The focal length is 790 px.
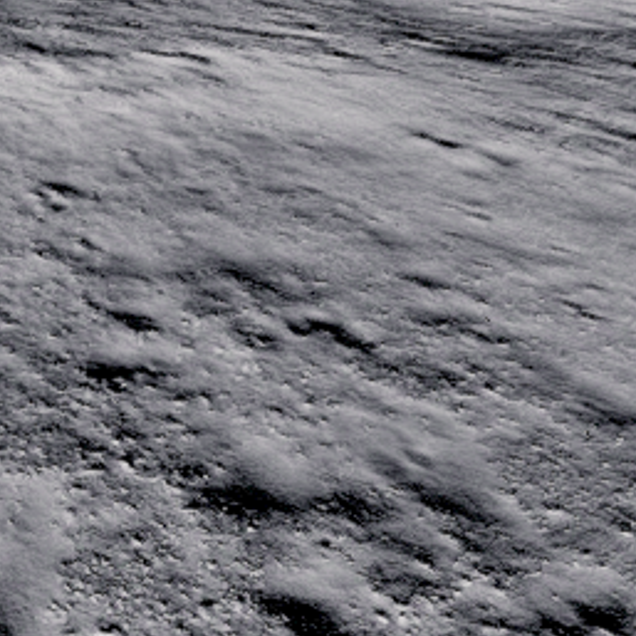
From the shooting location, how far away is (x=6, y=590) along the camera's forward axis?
5.98m

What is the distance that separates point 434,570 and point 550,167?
435 inches

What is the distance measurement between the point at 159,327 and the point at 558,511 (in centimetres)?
439

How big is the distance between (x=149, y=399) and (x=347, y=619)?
287 cm

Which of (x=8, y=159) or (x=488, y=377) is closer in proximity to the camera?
(x=488, y=377)

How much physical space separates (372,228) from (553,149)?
652 centimetres

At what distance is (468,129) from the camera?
58.2ft

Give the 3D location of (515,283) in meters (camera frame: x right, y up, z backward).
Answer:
(2.61, 0.58, -11.66)

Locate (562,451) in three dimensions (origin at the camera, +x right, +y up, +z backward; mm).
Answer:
(2283, -1207, -8658)

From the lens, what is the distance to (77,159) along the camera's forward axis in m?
13.2

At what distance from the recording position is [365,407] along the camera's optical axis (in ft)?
28.5

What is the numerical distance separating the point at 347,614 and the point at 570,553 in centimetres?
213

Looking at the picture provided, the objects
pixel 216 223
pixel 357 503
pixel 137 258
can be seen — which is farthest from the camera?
pixel 216 223

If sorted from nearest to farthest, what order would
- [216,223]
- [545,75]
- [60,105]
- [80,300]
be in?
[80,300]
[216,223]
[60,105]
[545,75]

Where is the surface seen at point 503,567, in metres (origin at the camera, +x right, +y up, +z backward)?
(1.40, -1.93, -7.22)

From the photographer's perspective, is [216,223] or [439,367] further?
[216,223]

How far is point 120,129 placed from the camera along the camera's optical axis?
14.8 meters

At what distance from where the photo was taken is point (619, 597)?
23.7 feet

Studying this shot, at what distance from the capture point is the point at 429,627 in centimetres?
656

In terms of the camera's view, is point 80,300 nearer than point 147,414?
No

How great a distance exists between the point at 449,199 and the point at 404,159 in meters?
1.86

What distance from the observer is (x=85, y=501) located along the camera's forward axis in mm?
6847

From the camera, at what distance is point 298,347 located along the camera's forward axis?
30.8ft
